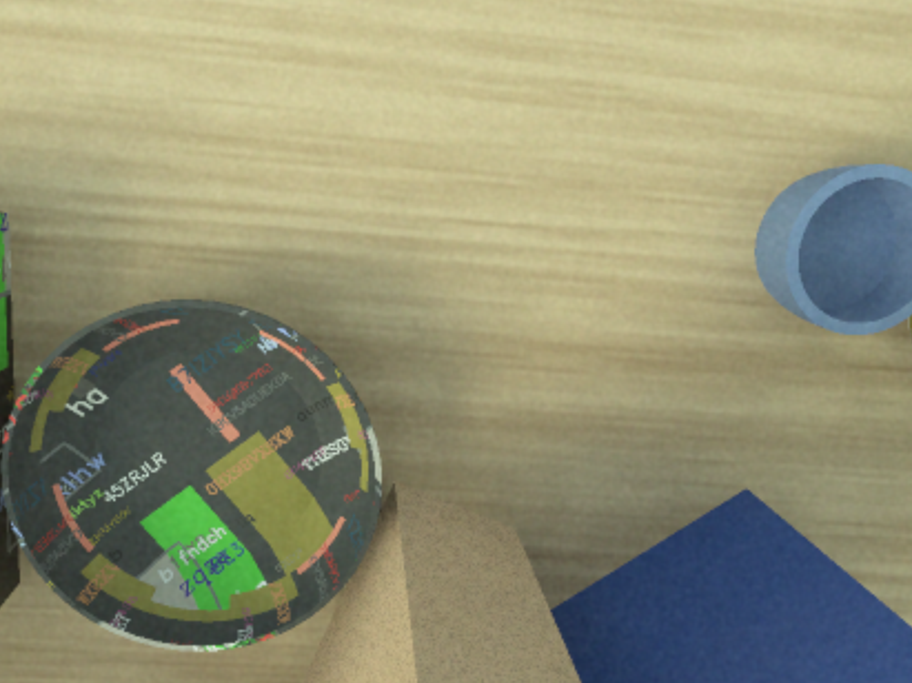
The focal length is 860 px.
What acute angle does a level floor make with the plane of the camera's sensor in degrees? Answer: 13
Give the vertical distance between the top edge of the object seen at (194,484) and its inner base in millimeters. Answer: 26
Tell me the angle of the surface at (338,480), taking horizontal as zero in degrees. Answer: 38
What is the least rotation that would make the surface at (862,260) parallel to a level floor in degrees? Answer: 0
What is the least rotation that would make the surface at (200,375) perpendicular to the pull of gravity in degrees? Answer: 0
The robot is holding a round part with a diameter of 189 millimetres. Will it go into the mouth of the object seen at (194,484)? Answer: no
